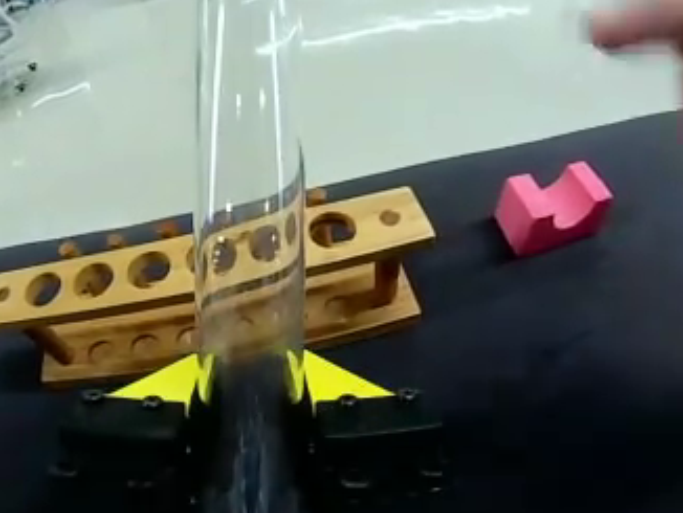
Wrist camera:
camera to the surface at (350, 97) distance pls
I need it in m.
1.868 meters
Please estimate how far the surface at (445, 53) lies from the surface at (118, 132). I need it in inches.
66.9 inches
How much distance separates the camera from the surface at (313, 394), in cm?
9.1 centimeters
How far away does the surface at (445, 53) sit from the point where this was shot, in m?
2.134 meters
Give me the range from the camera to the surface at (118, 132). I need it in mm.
1741 millimeters
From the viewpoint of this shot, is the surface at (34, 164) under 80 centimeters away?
no
